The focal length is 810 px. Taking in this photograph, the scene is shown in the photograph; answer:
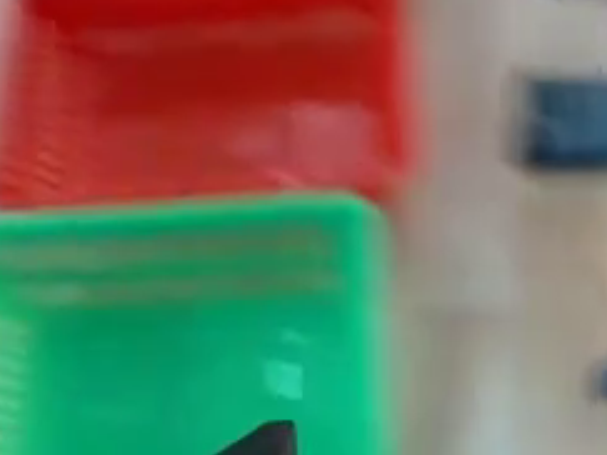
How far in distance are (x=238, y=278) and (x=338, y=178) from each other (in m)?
0.061

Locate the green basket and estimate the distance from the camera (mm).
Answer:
(138, 373), 308 mm

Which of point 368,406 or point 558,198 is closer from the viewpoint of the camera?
point 368,406

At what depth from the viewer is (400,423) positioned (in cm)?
28.8

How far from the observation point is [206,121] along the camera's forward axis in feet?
1.163

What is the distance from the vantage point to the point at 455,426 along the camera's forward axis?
0.284 metres

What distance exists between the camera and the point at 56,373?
12.31 inches

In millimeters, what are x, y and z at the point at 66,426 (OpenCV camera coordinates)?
(-86, 73, 303)

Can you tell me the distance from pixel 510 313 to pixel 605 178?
0.234 feet

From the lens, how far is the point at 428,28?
366 millimetres

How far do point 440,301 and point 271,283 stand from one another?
65 millimetres

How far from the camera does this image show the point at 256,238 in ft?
0.926

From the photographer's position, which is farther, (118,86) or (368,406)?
(118,86)

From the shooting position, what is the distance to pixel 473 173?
1.081 ft

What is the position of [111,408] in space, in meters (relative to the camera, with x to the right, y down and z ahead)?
(-0.070, 0.067, 0.304)

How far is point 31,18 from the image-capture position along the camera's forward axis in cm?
34.6

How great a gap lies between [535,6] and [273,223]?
17.4 cm
